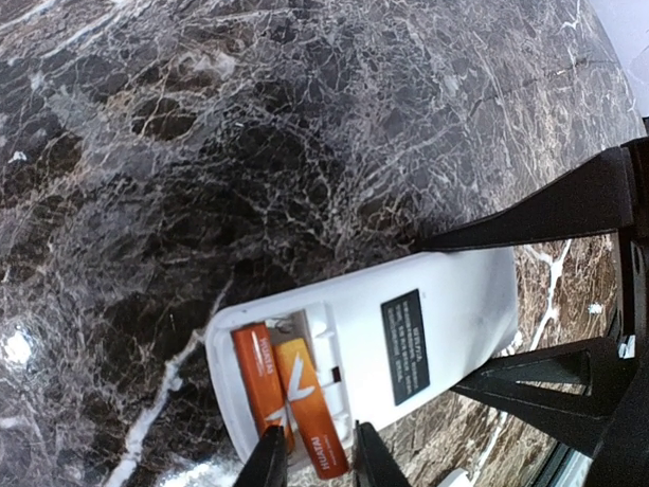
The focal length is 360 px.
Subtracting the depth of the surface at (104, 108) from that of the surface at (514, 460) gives 8.7 cm.
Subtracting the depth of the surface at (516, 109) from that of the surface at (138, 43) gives -9.0 cm.
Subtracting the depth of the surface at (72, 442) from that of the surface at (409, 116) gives 6.3 cm.
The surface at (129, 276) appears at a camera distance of 9.5 cm.
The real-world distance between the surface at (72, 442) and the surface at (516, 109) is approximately 26.0 cm.
